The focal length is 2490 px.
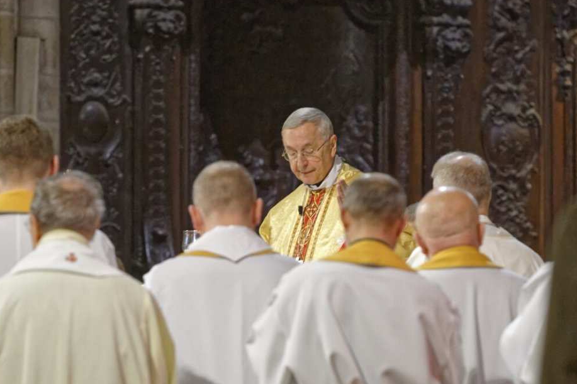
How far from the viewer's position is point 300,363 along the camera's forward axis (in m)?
7.70

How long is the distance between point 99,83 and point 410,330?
8683mm

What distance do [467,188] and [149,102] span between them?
5.60m

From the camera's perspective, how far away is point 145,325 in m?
8.08

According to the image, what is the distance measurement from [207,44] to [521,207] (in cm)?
259

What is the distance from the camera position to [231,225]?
30.0ft

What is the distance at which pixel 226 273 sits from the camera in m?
9.16

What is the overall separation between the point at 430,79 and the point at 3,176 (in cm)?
839

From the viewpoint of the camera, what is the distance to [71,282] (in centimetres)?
797

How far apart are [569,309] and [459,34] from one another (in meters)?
13.9

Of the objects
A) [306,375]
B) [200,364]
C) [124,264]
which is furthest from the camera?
[124,264]

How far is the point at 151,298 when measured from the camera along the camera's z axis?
26.5 feet

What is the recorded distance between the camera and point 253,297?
9.19 m

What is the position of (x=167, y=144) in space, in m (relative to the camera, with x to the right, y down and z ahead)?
(-0.80, -0.31, 16.41)

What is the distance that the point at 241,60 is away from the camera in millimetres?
17583

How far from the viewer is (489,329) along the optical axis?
951cm

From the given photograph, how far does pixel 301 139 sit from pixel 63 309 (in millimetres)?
5210

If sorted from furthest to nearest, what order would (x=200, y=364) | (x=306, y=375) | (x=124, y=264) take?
1. (x=124, y=264)
2. (x=200, y=364)
3. (x=306, y=375)

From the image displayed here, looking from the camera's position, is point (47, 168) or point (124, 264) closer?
point (47, 168)

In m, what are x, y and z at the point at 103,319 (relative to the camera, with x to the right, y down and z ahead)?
(-0.59, 0.41, 7.98)

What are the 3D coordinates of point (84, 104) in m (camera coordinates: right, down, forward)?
(-1.33, -0.57, 16.19)

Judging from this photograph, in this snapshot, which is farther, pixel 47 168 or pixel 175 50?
pixel 175 50

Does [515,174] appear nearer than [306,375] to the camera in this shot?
No
